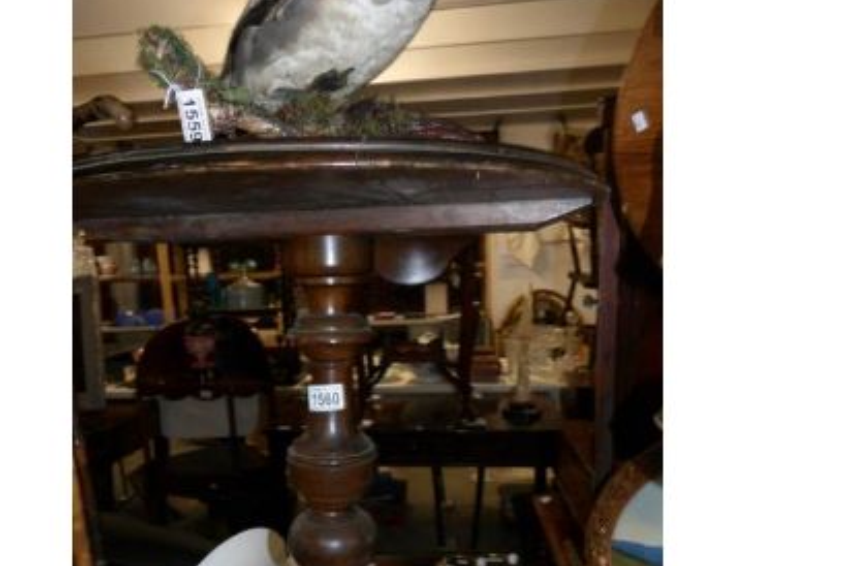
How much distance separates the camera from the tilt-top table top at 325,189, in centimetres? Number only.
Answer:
99.4
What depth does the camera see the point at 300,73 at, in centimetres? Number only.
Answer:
106.2
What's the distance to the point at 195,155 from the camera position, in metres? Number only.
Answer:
0.932
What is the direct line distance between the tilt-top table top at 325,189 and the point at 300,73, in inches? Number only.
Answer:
6.5
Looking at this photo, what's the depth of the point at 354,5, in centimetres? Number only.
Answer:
101.1
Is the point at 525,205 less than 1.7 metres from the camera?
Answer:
Yes.
